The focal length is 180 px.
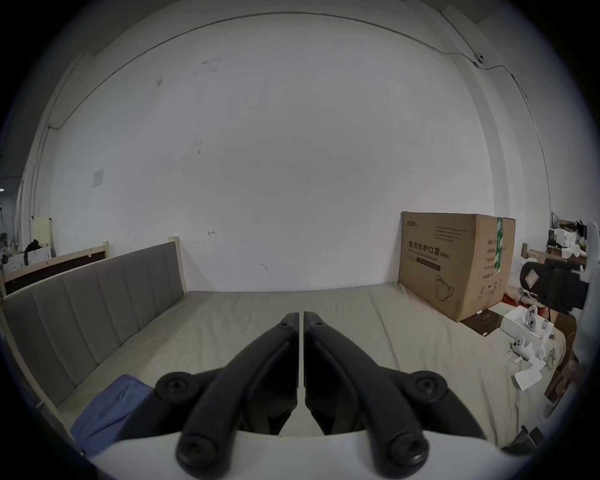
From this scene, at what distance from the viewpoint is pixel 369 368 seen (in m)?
0.055

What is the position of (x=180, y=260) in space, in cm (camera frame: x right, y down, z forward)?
(-81.3, 13.3, 102.8)

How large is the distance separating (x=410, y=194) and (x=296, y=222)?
0.823 metres

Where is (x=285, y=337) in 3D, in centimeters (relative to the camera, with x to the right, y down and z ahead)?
(-0.7, 4.8, 8.0)

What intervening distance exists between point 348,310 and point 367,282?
0.395 meters

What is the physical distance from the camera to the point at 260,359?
6.2 centimetres

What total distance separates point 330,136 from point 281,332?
116.1cm

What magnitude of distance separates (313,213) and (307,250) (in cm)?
22.5

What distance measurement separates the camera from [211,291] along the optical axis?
1086mm

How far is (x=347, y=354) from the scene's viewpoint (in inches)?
2.54

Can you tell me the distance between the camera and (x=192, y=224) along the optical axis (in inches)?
40.06

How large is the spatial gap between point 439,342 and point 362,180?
97.2 centimetres

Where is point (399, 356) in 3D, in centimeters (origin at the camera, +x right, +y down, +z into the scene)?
(34.0, 39.5, 46.3)

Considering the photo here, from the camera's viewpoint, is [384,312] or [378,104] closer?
[384,312]

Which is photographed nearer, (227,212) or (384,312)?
(384,312)

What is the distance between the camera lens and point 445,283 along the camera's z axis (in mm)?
681

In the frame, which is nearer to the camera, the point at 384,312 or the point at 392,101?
the point at 384,312

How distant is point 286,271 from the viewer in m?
1.097

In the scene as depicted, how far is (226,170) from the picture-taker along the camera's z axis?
3.227 feet

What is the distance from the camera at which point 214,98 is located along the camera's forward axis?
0.889 meters

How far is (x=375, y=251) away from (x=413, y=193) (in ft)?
1.658
